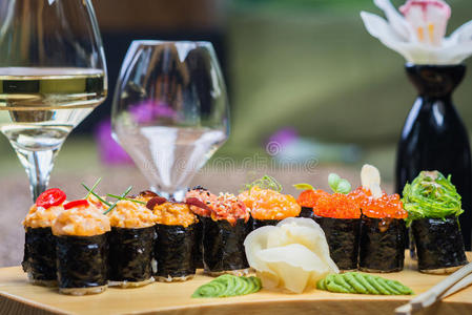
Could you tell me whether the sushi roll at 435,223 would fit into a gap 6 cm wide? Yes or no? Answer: Yes
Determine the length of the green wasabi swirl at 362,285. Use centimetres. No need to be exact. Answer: 5 cm
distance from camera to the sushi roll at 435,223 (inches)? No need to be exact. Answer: 26 in
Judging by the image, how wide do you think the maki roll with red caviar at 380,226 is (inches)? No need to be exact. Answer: 1 in
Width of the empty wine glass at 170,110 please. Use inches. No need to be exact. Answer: 4 in
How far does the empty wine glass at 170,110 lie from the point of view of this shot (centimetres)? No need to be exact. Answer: 75 cm
